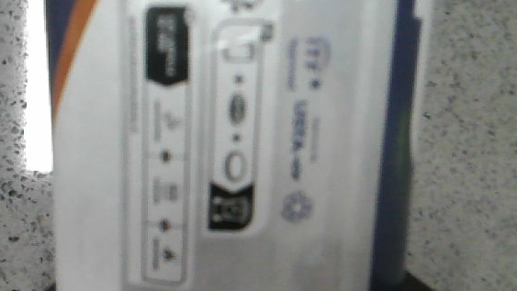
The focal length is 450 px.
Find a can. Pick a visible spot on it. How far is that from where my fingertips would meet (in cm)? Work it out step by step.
Where the fingertips would meet: at (231, 281), depth ≈ 11.7 cm
Can: at (236, 87), depth ≈ 6.5 cm
Forward = object depth - fingertip depth = 6.5 - 11.7 = -5.2 cm
Right of the fingertips ≈ -0.1 cm
Down from the fingertips ≈ -4.2 cm
Total distance = √(forward² + right² + down²) = √((-5.2)² + (-0.1)² + (-4.2)²) = 6.7 cm
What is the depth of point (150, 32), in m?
0.06
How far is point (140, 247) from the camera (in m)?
0.07
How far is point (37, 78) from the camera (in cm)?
16.9
